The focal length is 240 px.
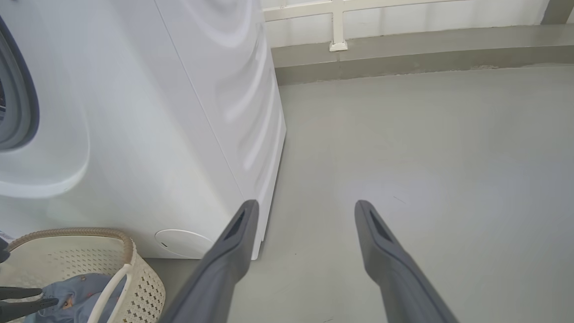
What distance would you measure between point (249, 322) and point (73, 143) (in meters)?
0.351

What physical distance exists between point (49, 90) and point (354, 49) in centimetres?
95.4

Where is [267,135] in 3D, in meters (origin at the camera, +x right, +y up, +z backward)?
(-0.042, 0.054, -0.522)

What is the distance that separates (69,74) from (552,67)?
129.5 cm

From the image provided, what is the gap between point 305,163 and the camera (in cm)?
63.8

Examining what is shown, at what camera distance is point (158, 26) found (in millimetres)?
208

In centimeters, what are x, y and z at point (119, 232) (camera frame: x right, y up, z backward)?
(-26.3, -11.2, -38.3)

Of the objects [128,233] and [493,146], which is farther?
[493,146]

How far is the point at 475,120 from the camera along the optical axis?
652 millimetres

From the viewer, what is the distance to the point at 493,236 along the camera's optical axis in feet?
1.337

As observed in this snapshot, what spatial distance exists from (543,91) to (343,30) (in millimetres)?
725

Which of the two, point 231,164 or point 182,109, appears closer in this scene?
point 182,109

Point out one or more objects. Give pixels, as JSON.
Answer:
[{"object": "grey rubber ring", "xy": [23, 114]}]

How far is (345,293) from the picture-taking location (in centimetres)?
38.6

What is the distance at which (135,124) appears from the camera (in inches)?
9.48

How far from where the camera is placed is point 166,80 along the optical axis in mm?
221

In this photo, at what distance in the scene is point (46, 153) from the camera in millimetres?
313

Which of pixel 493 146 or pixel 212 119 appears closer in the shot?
pixel 212 119
